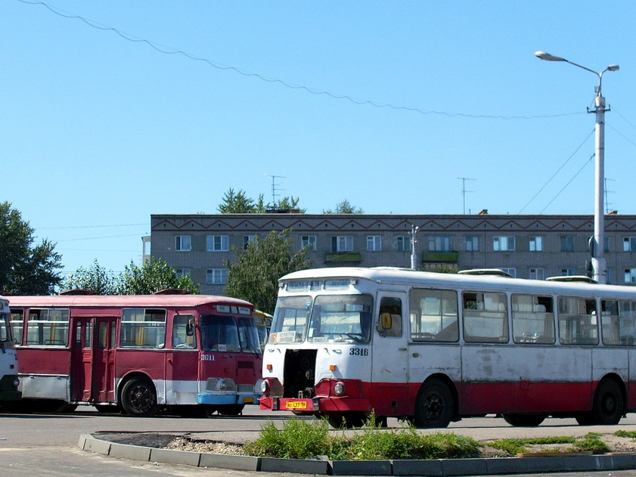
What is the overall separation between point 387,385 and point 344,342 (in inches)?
41.6

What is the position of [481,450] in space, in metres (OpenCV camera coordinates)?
(2.04, 2.66, 12.72)

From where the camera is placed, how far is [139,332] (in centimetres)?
2403

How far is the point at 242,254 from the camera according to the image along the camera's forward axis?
241 feet

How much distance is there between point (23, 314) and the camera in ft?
85.0

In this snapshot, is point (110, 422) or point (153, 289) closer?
point (110, 422)

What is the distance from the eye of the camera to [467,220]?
262 ft

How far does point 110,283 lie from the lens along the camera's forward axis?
242 ft

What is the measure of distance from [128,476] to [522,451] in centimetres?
504

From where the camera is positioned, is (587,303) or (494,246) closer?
(587,303)

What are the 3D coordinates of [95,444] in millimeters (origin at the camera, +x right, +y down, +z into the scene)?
(-2971, 2749, 13507)

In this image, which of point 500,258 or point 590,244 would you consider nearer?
point 590,244

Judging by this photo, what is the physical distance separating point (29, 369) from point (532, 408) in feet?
41.2

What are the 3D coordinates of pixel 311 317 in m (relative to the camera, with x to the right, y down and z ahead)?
(-0.12, 1.40, 17.86)

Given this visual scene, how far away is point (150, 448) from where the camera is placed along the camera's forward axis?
40.7ft

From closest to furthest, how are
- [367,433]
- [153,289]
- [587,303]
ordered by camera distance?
[367,433] → [587,303] → [153,289]

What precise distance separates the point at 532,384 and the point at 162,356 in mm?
8577

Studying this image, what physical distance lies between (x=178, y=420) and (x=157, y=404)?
7.78 feet

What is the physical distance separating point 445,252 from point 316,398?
62681mm

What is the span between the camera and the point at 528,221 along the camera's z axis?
262ft

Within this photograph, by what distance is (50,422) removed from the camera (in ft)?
66.2

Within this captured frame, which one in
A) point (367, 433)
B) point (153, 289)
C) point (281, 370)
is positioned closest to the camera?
point (367, 433)

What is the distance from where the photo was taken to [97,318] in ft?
81.0
